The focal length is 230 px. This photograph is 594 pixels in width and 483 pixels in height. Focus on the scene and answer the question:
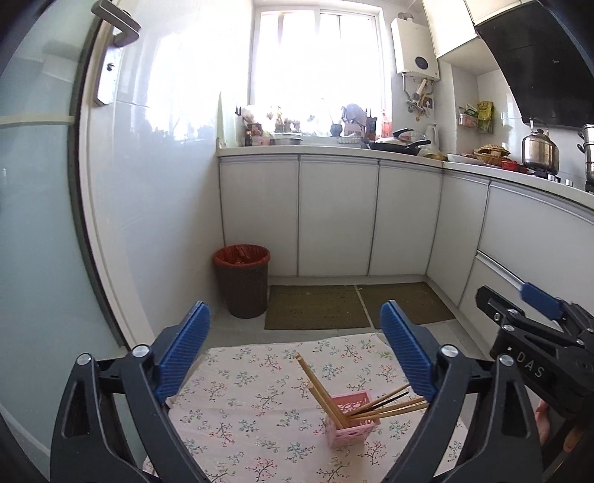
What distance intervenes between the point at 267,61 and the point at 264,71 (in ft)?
0.328

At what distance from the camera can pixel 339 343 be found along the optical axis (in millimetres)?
553

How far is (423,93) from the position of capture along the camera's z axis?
4.198 ft

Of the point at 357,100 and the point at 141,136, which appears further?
the point at 357,100

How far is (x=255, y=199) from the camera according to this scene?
1.128m

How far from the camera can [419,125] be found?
143.3 cm

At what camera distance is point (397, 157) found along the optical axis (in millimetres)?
1033

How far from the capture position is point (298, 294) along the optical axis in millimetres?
1259

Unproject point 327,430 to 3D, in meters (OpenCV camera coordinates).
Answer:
(0.055, 0.339, 0.310)

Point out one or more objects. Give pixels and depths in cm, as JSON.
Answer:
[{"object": "red liner", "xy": [242, 254], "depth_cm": 114.9}, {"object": "pink holder", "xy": [352, 420], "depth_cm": 30.1}, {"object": "floral tablecloth", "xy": [238, 394], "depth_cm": 41.2}, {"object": "chopsticks", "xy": [319, 389], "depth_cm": 28.9}]

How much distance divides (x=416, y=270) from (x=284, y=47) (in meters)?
1.942

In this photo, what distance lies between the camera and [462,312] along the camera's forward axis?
0.884 m

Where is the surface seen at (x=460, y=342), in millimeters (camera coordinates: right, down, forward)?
(777, 475, 809)

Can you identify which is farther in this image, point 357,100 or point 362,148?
point 357,100

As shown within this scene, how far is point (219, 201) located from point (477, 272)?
1.309 metres

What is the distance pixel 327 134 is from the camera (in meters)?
1.572

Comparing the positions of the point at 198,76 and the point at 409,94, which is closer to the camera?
the point at 198,76

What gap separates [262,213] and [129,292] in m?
0.888
